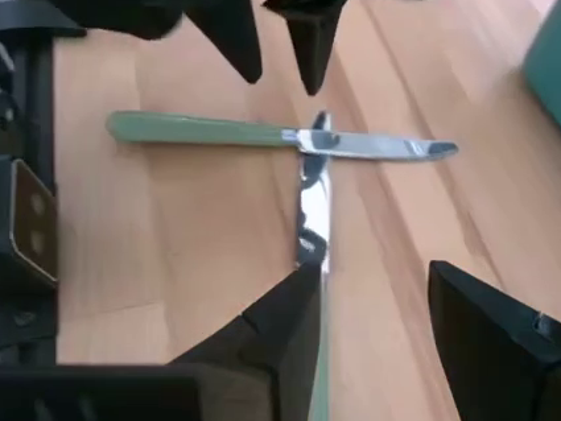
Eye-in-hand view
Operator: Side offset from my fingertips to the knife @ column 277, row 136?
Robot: left by 4.4 cm
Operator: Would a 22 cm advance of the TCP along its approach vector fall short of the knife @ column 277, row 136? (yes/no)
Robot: no
